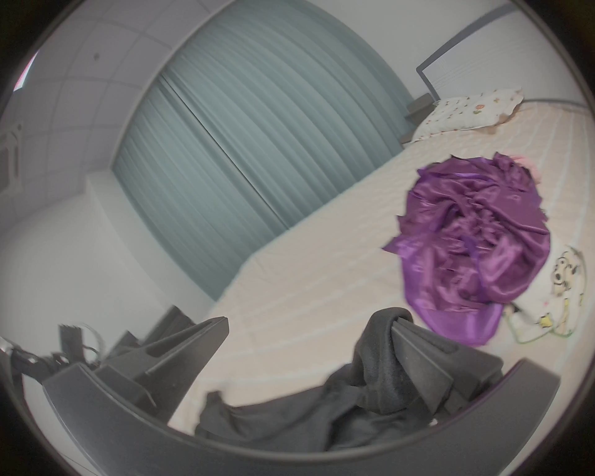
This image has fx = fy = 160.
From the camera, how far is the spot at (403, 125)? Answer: approximately 111.2 centimetres
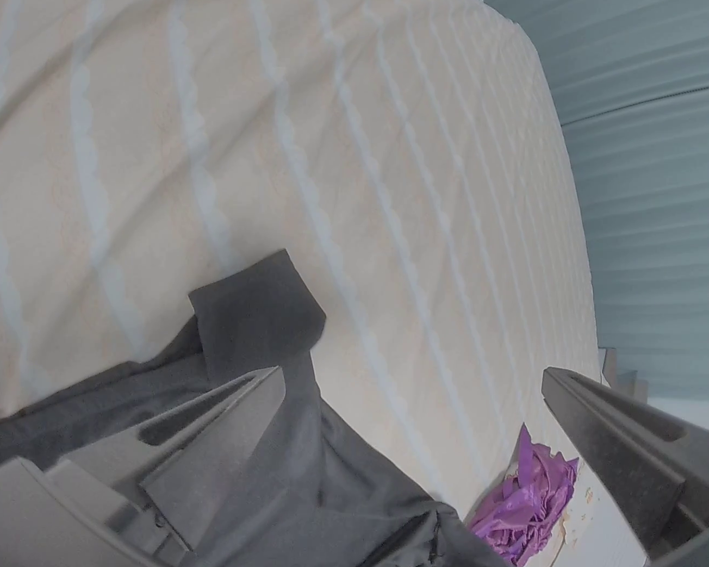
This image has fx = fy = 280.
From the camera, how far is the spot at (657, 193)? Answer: approximately 73.2 centimetres
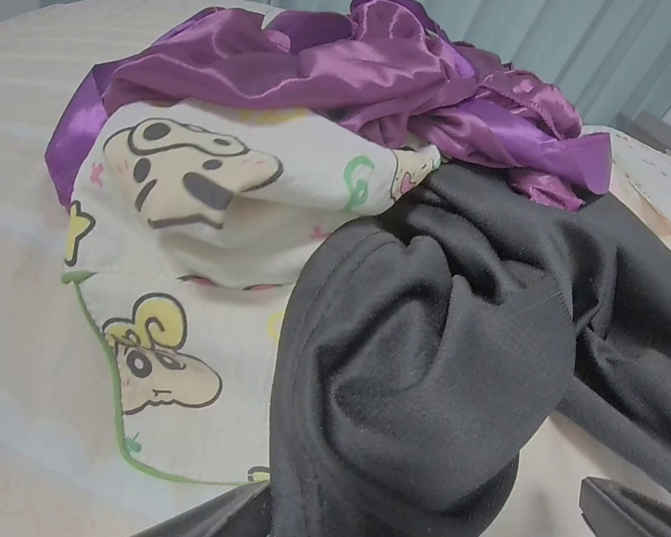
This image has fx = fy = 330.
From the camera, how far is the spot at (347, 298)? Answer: approximately 9.4 centimetres
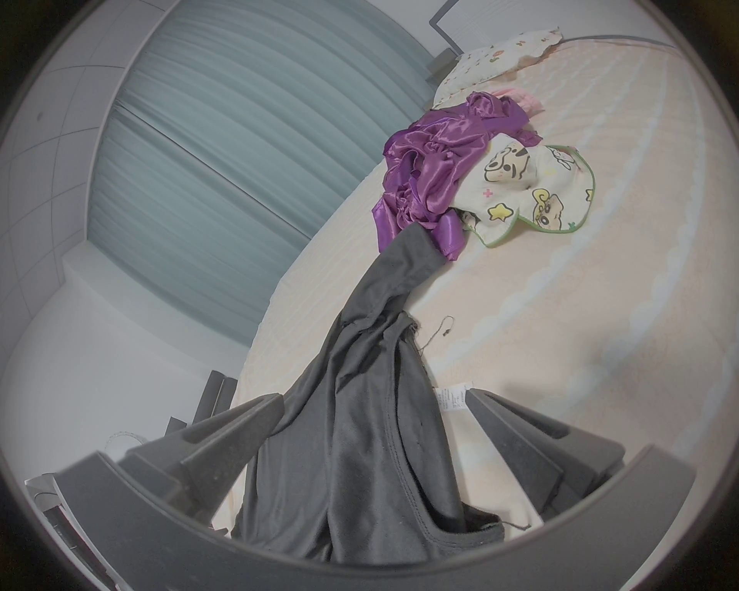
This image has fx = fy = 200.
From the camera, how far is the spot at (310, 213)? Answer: approximately 145.1 centimetres
